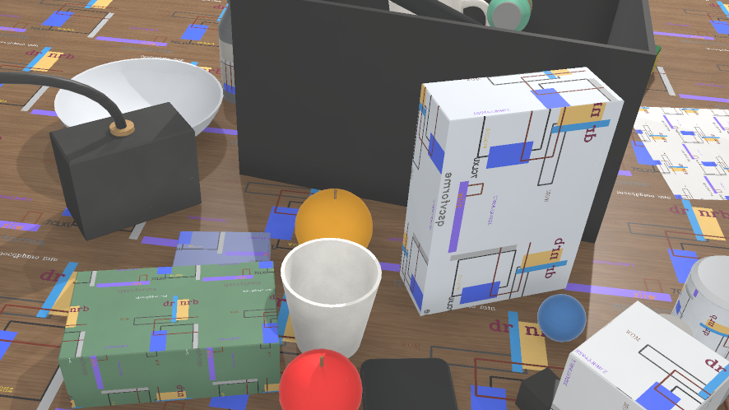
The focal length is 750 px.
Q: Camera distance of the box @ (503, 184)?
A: The depth is 62.2 cm.
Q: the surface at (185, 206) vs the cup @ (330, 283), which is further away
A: The surface at (185, 206) is deeper.
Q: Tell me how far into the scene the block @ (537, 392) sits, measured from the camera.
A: Close to 59.7 cm.
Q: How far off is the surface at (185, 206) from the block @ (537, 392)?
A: I'd say 41.2 cm.
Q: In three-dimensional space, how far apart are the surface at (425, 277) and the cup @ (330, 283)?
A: It's about 8.6 cm.
